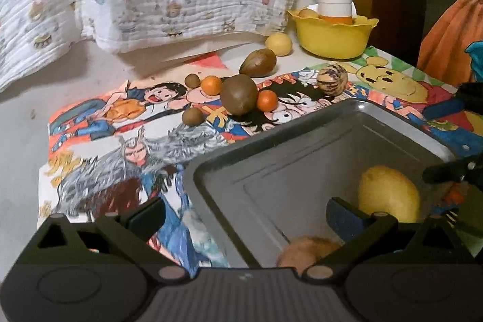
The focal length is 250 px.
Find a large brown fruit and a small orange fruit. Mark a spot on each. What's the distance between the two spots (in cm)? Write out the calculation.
Large brown fruit: pixel (238, 94), depth ≈ 34.1 cm
Small orange fruit: pixel (267, 100), depth ≈ 35.8 cm
Offset in the image plane ≈ 4.0 cm
Depth offset = 35.8 − 34.1 = 1.7 cm
Total distance = √(offset in the image plane² + depth offset²) = √(4.0² + 1.7²) = 4.3 cm
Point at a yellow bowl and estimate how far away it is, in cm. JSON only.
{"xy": [321, 37], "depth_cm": 49.9}
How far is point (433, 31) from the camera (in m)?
0.578
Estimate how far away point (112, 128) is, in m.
0.347
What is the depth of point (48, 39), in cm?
28.4
